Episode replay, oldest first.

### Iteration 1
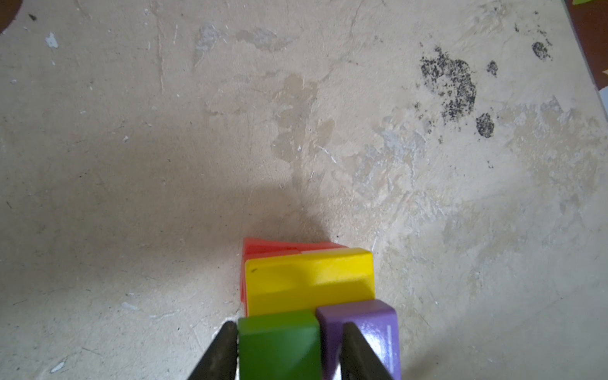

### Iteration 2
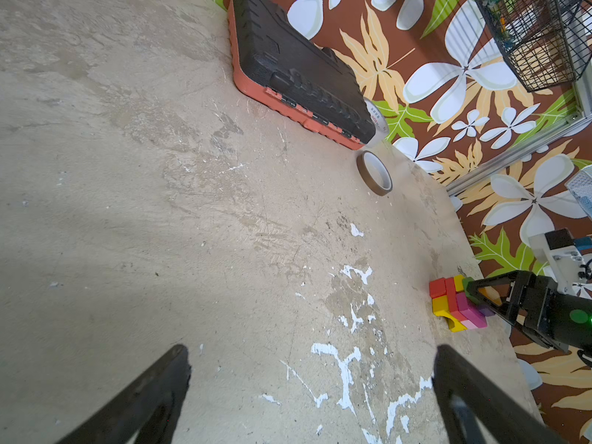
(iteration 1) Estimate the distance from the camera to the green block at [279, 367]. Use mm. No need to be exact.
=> Approx. 91 mm.
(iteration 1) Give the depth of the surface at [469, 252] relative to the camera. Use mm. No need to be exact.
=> Approx. 210 mm.

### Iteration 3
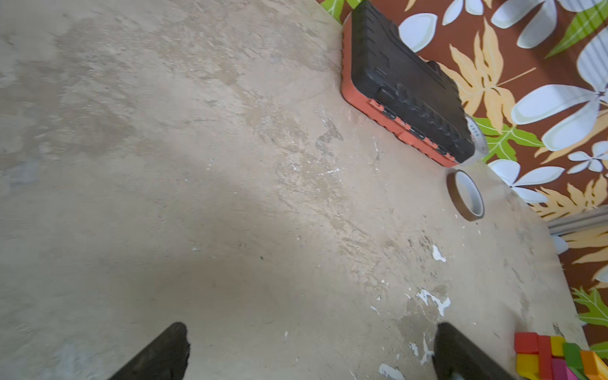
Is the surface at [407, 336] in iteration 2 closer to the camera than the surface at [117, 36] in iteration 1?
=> No.

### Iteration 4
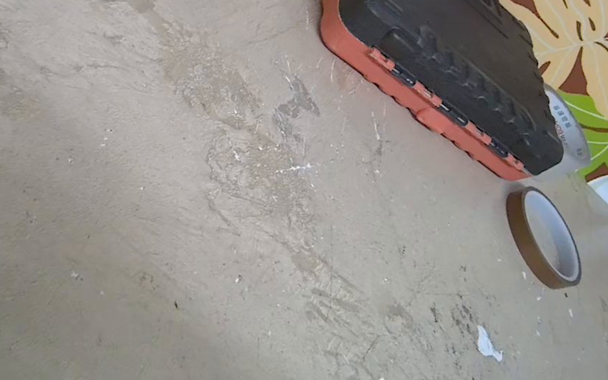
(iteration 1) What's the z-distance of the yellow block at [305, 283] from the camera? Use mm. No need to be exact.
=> Approx. 112 mm.
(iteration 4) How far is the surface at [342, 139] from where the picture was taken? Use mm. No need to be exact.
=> Approx. 385 mm.

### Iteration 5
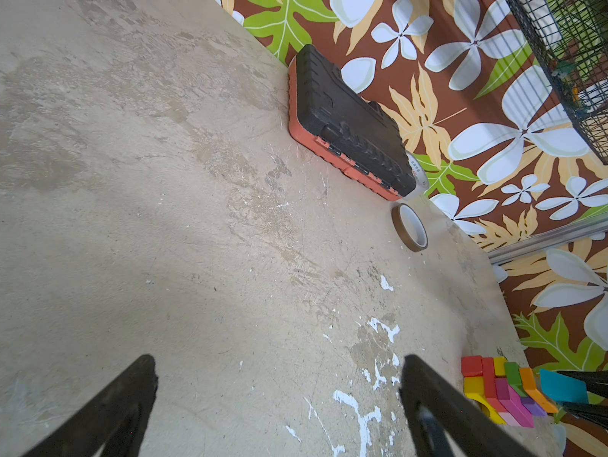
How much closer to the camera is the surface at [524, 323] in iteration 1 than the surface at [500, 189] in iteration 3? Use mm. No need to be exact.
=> 381 mm.

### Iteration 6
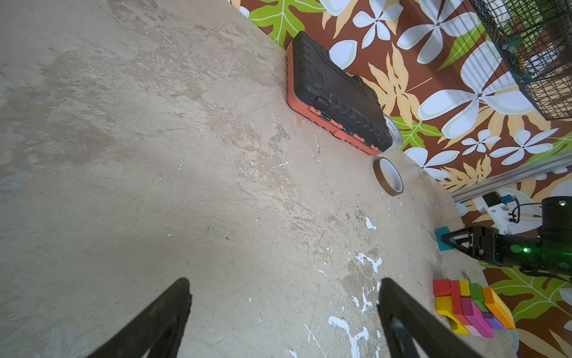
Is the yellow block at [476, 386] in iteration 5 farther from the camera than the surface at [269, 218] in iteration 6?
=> Yes.
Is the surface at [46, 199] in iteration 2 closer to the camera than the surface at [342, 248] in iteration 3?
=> Yes.
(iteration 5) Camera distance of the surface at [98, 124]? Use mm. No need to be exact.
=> Approx. 203 mm.
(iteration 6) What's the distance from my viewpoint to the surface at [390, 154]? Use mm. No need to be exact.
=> Approx. 586 mm.
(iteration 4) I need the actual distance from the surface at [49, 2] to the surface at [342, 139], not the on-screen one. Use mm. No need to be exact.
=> Approx. 232 mm.
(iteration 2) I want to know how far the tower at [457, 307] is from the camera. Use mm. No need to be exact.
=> Approx. 387 mm.
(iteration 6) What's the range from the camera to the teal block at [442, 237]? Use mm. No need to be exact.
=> Approx. 499 mm.
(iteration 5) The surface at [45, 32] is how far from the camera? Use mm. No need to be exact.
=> Approx. 202 mm.
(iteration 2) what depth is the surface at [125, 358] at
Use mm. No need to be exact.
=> Approx. 164 mm.
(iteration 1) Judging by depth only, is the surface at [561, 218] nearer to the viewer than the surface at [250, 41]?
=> No.
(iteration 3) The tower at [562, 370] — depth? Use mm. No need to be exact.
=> Approx. 316 mm.
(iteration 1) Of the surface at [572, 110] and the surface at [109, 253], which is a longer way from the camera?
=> The surface at [572, 110].
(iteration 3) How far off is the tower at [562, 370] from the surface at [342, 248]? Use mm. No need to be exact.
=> Approx. 348 mm.
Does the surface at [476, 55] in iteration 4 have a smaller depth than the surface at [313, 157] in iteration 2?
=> No.
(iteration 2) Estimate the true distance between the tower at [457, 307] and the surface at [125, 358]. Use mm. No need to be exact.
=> Approx. 434 mm.
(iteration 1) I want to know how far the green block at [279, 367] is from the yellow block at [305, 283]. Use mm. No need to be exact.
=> Approx. 31 mm.
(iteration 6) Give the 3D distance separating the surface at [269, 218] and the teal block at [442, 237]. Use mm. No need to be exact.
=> Approx. 490 mm.
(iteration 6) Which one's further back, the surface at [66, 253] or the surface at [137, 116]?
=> The surface at [137, 116].
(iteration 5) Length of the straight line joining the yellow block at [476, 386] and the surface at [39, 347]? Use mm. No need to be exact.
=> Approx. 523 mm.
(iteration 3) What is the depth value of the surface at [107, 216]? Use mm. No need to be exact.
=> Approx. 170 mm.
